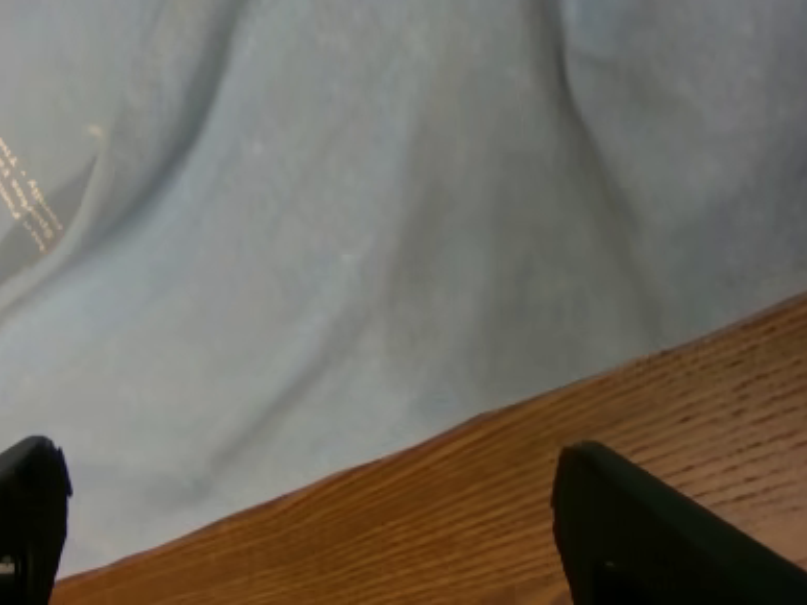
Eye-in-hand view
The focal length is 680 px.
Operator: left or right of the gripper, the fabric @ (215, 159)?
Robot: left
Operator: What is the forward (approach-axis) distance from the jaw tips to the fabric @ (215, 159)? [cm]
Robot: 11.8 cm
